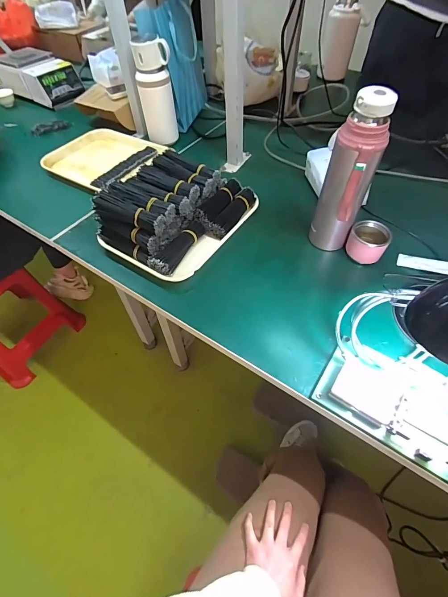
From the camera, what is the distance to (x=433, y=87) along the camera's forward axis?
851 mm

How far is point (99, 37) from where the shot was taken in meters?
1.143

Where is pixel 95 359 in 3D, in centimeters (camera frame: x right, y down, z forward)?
(-52.9, 25.1, 125.5)

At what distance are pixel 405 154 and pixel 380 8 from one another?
2.353 ft

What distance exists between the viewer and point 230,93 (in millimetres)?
647

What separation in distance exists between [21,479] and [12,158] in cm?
98.5

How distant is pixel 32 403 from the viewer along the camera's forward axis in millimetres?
1164

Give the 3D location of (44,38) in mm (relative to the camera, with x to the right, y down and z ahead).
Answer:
(-723, -1048, 1224)

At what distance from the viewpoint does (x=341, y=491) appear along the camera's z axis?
601 mm

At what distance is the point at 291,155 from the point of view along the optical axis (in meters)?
0.777

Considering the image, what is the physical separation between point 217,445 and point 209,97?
3.955 ft

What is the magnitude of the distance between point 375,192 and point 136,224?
0.504 metres

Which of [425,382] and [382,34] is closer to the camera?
[425,382]

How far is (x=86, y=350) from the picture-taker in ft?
4.159

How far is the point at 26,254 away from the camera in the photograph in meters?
1.033

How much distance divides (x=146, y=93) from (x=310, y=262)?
0.585 m

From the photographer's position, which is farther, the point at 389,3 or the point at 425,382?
the point at 389,3

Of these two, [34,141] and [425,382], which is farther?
[34,141]

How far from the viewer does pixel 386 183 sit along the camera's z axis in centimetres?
64.6

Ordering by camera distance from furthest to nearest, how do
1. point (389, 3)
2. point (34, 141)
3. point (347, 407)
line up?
point (389, 3), point (34, 141), point (347, 407)

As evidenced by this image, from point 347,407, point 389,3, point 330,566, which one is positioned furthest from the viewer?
point 389,3

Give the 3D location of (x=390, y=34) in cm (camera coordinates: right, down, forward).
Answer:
(58.9, -93.6, 107.8)

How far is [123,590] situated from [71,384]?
679 mm
